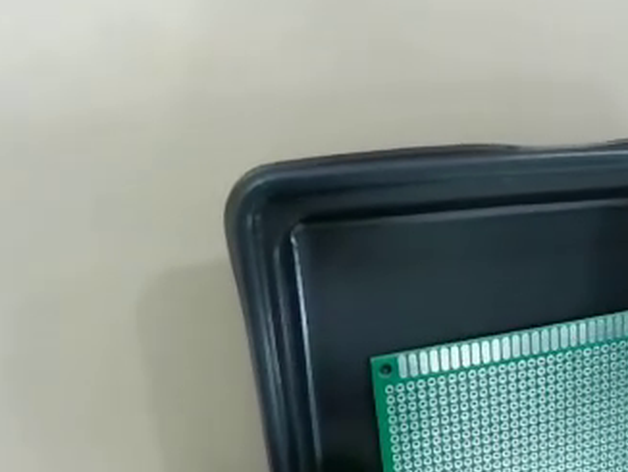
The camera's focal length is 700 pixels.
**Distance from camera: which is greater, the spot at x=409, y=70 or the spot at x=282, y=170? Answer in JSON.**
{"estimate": "spot at x=409, y=70"}

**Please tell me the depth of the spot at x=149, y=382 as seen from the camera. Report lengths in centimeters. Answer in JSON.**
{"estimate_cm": 15.0}

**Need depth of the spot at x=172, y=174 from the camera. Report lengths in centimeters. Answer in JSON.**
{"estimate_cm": 14.5}

